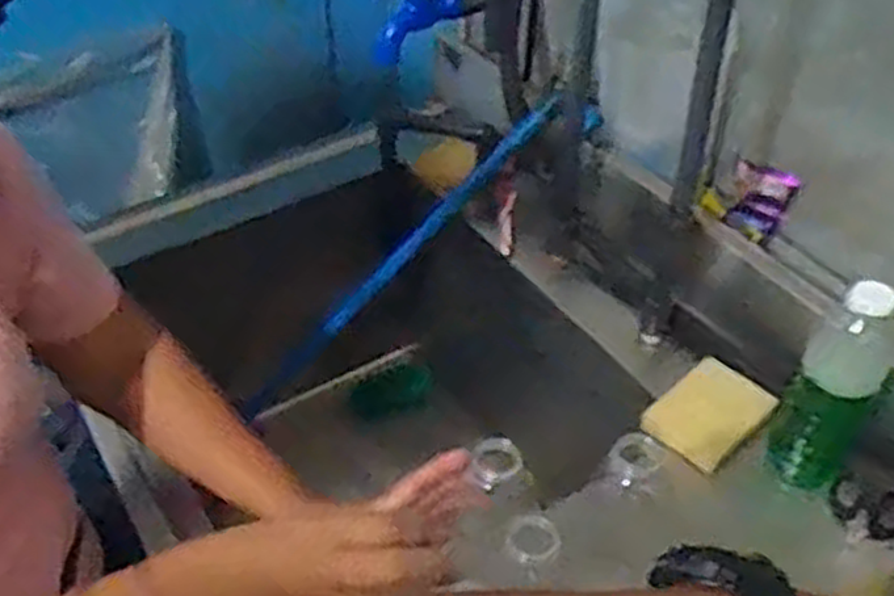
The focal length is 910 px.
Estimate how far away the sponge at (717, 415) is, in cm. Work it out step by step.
Edge pixels: (670, 449), (744, 375)
True span ≈ 9.6 cm
Span in the image = √((744 - 670)² + (449 - 375)²) = 105 px
Distance = focal length · true span / span in the image = 910 · 9.6 / 105 = 83.2 cm
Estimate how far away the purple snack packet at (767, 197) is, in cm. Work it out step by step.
Edge pixels: (794, 175), (756, 243)
True span ≈ 8.5 cm
Span in the image = √((794 - 756)² + (243 - 175)²) = 78 px
Distance = focal length · true span / span in the image = 910 · 8.5 / 78 = 99.2 cm
